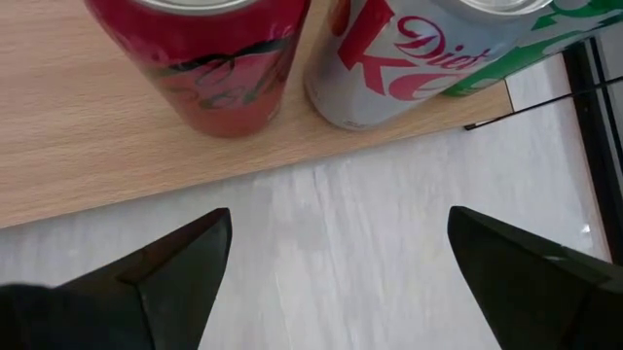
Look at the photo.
Question: When the Diet Coke can at pixel (x=409, y=49) is dragged toward the photo's centre, which side of it leads, right or left?
Answer: left

Question: If a line-scan sensor read this frame column by column starting from the right edge, which would it capture first, the red can at pixel (x=209, y=58) or the Diet Coke can at pixel (x=409, y=49)?
Answer: the Diet Coke can

